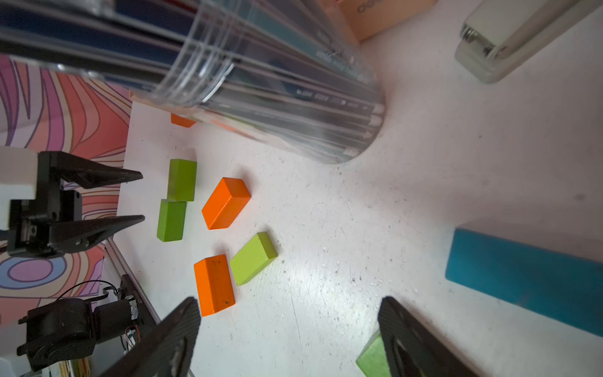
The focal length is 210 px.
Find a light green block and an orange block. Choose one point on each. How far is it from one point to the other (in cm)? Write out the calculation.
Light green block: at (254, 257), depth ≈ 22.9 cm
Orange block: at (231, 195), depth ≈ 23.8 cm
Offset across the image ≈ 6.8 cm
Depth offset = 23.8 - 22.9 = 0.9 cm
Total distance = sqrt(offset across the image^2 + depth offset^2) = sqrt(6.8^2 + 0.9^2) = 6.9 cm
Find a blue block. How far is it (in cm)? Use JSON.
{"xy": [480, 263], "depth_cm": 11.9}
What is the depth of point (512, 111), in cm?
12.5
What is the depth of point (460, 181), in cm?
13.8
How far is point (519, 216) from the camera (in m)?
0.121
